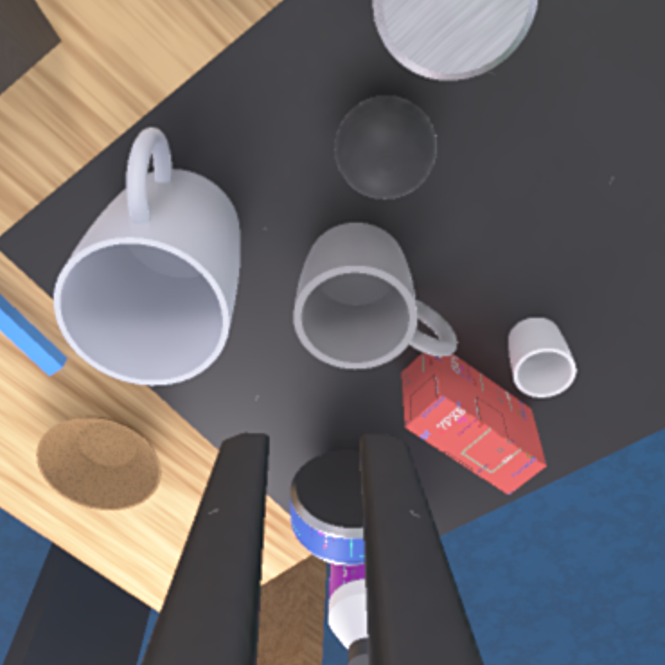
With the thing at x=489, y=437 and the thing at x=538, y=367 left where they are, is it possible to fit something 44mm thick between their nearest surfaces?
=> no
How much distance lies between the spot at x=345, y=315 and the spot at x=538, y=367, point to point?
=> 136mm
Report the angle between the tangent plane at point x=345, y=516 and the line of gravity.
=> 0°
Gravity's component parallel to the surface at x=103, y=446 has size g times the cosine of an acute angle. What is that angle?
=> 90°
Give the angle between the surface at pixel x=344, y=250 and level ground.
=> 88°
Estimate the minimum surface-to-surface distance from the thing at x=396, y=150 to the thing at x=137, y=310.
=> 72mm
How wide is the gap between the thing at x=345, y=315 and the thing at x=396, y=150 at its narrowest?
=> 30mm
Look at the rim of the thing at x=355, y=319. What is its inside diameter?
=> 63mm
